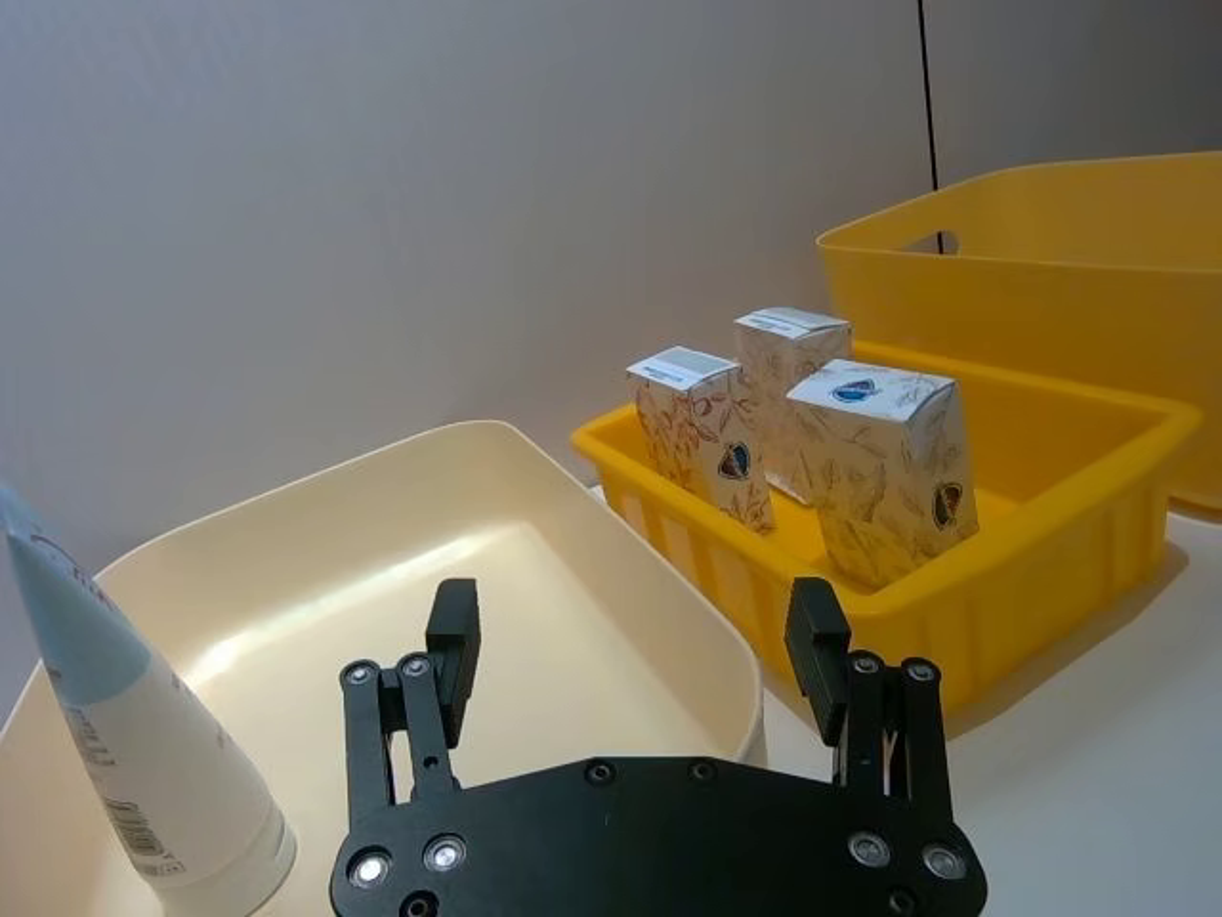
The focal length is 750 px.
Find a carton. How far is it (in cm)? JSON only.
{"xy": [881, 430], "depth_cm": 28.4}
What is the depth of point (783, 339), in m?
0.39
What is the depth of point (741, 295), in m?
0.54
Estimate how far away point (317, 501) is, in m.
0.45
